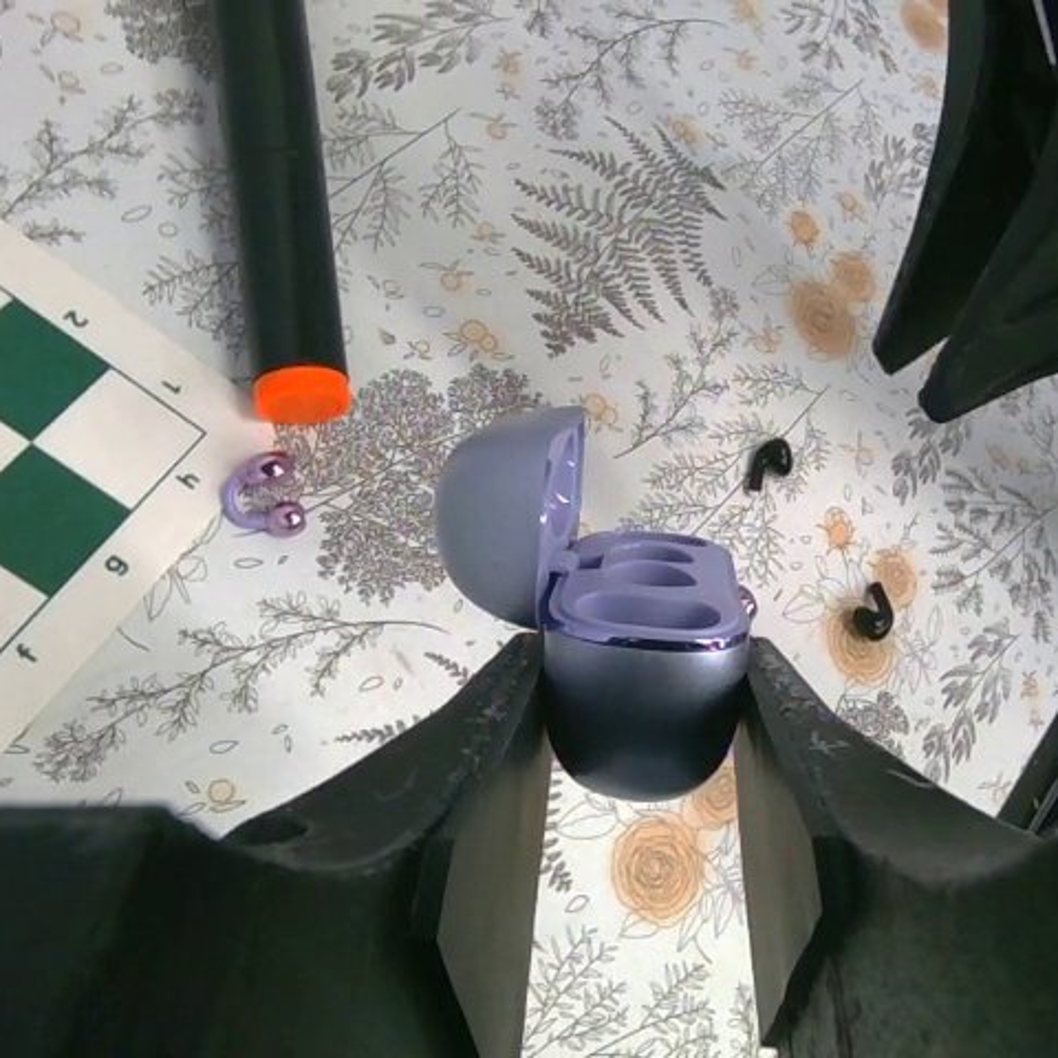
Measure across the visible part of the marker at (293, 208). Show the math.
Real size ≈ 3.2 cm
Endpoints: (236, 215), (328, 204)
Size in the image = sqrt((328 - 236)^2 + (215 - 204)^2) = 93 px
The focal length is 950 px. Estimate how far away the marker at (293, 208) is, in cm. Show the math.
Distance from the camera = focal length * real size / size in the image = 950 * 3.2 / 93 = 32.7 cm
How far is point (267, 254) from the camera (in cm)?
33.4
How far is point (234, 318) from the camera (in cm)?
35.0
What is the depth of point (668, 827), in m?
0.074
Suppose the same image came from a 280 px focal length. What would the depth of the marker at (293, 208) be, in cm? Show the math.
Distance from the camera = focal length * real size / size in the image = 280 * 3.2 / 93 = 9.6 cm
